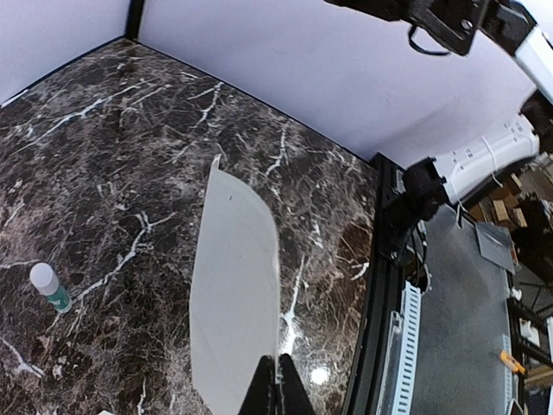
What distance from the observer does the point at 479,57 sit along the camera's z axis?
0.459 metres

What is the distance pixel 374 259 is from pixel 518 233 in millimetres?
3310

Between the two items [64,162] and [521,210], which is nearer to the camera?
[64,162]

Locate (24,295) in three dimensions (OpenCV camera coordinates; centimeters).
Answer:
(-28.0, 9.9, 24.8)

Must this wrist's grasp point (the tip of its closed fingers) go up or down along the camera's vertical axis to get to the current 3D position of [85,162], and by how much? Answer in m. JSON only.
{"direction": "up", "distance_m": 0.123}

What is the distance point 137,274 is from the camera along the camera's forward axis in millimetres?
326

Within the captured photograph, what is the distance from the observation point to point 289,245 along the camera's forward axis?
0.440m

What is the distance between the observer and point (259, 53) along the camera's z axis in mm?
613

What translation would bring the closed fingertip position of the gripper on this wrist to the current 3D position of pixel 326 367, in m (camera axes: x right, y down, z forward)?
(0.072, 0.155, 0.255)

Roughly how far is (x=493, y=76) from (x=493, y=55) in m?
0.049

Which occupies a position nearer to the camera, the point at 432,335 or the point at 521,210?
the point at 432,335

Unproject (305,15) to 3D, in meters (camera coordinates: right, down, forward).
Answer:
(0.074, -0.401, 0.523)

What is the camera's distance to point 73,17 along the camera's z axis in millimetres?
429

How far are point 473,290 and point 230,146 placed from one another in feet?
2.038

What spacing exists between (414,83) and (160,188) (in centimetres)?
55.2

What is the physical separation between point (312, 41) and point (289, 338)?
0.566 meters

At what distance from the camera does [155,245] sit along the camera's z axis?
356mm

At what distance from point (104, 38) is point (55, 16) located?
18.6 cm

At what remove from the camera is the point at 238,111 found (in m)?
0.576

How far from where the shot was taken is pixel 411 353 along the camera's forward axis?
0.404 m

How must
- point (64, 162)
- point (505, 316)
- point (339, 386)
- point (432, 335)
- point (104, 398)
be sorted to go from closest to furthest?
point (104, 398), point (339, 386), point (64, 162), point (432, 335), point (505, 316)

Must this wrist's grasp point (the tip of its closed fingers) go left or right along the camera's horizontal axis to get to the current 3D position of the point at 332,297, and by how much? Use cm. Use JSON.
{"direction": "right", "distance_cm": 8.9}

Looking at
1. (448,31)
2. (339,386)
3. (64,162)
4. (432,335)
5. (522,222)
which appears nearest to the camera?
(448,31)

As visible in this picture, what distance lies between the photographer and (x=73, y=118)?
1.332 ft

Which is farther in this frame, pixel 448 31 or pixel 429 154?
pixel 429 154

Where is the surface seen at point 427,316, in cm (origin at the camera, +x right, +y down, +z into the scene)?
(28.6, 19.4, 46.2)

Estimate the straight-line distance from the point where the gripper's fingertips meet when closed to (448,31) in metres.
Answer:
0.201
